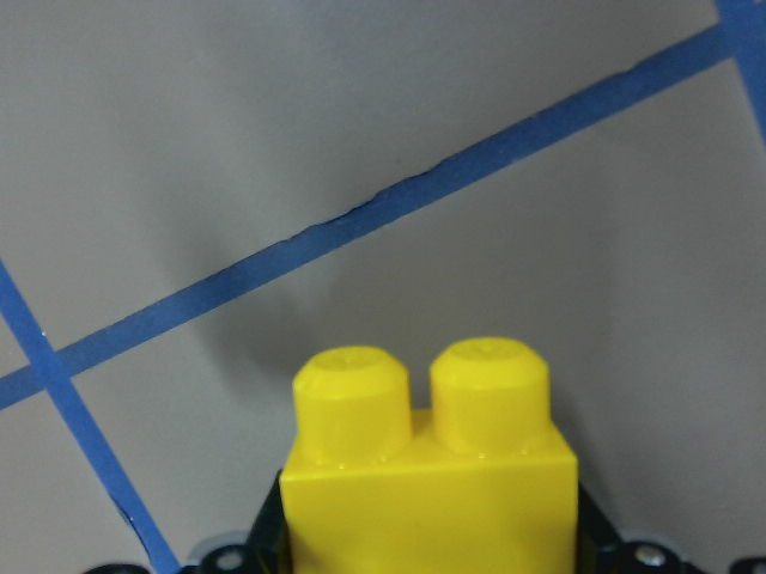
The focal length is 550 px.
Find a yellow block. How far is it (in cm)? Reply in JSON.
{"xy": [427, 490], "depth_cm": 11.8}
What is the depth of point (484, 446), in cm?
12.1
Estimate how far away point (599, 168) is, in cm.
16.4
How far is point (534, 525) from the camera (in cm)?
11.8
